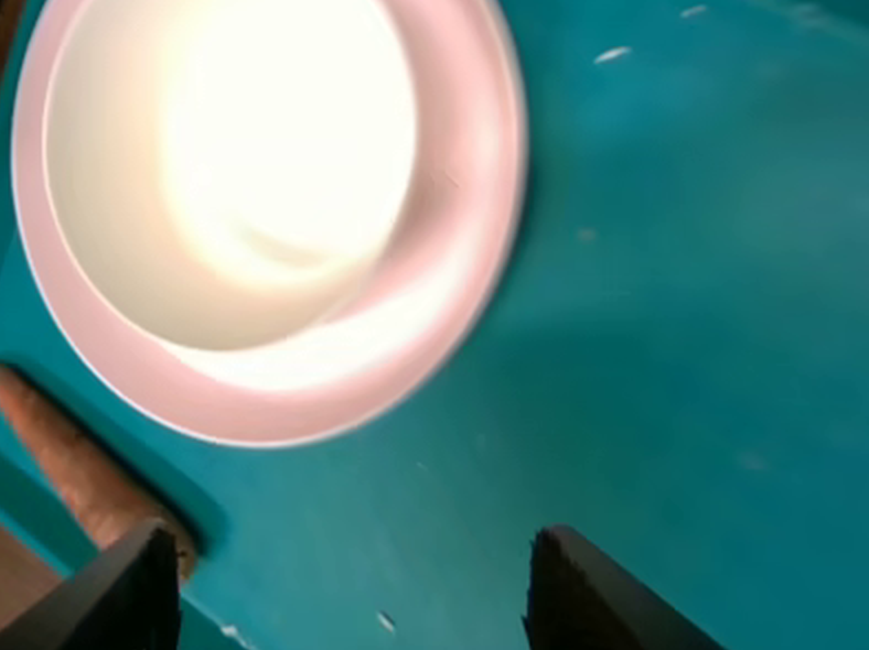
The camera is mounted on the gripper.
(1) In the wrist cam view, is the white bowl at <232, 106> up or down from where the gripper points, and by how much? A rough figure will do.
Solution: 3cm up.
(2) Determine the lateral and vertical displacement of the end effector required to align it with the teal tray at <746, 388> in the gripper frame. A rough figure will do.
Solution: 11cm to the right; 3cm down.
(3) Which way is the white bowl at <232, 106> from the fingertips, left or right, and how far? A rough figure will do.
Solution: 4cm to the left.
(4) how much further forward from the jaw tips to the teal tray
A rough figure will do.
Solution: 10cm.
